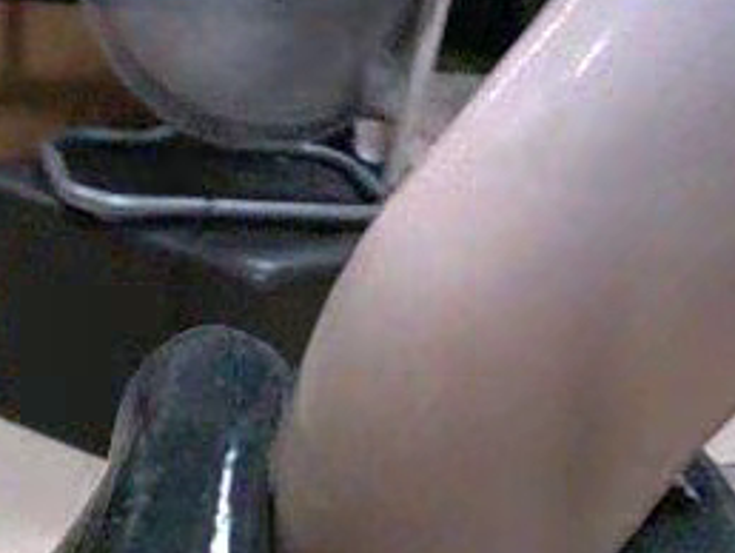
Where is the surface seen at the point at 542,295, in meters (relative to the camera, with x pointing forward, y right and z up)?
(0.058, 0.009, -0.001)

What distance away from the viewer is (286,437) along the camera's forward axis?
0.071 meters

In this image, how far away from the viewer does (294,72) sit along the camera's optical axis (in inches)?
46.00

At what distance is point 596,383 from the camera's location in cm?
5.9

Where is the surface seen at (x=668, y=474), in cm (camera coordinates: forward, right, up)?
(6.4, 1.6, -1.1)

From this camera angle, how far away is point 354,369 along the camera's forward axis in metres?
0.064

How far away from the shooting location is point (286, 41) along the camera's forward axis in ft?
3.771

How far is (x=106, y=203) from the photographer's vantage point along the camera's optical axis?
1.129m

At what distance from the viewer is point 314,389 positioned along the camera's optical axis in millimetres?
68

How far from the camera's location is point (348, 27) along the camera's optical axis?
3.851 ft

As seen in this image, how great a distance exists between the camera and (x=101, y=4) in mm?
1061

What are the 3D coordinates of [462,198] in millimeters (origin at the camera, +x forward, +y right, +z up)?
(61, 5, 4)
